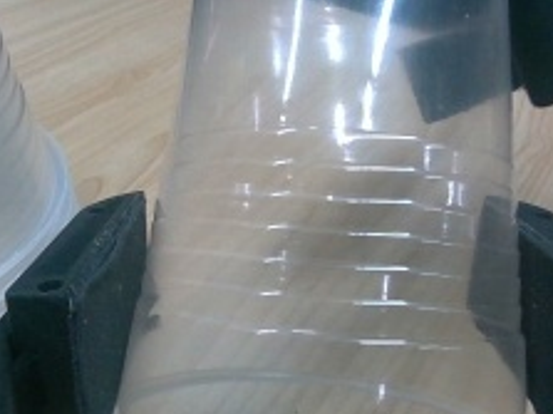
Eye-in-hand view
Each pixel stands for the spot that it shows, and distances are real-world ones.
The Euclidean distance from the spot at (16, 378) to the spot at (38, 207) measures 45 millimeters.
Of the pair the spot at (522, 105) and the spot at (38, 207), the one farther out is the spot at (522, 105).
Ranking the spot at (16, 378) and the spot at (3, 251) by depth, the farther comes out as the spot at (3, 251).
